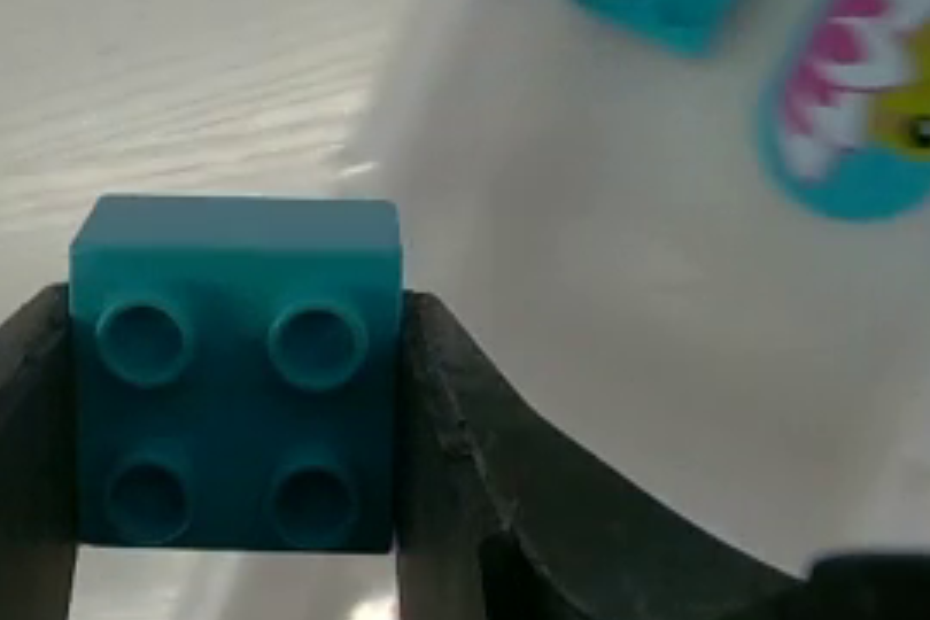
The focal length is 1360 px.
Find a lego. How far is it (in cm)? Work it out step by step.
Pixel: (235, 318)
Endpoints: (235, 198), (235, 549)
Size in pixels = 549 − 198 = 351 px
True size ≈ 3.5 cm
Depth = focal length × true size ÷ size in pixels = 1360 × 3.5 ÷ 351 = 13.6 cm
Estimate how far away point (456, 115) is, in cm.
28.1
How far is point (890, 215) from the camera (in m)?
0.264
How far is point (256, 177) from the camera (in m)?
0.353
